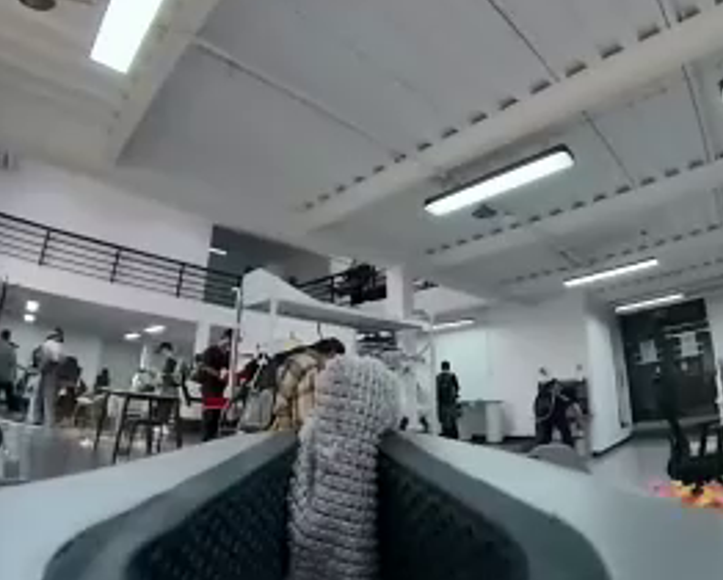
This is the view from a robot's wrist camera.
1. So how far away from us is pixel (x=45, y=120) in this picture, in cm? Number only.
259.2
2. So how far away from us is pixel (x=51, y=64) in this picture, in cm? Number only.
205.0
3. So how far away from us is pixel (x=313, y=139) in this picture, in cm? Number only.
303.8
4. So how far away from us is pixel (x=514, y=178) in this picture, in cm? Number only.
282.8
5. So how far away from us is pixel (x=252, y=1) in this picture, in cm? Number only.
178.9
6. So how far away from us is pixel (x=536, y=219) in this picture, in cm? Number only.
450.4
